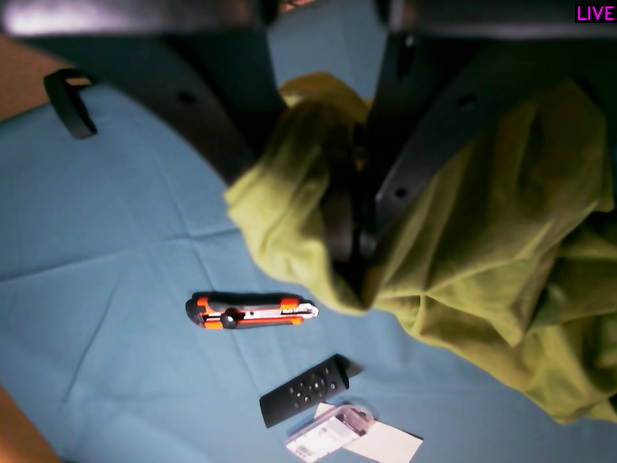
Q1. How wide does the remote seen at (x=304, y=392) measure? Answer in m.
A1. 0.039

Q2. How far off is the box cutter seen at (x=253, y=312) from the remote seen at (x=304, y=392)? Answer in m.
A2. 0.124

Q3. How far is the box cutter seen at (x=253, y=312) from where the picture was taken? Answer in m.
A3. 0.406

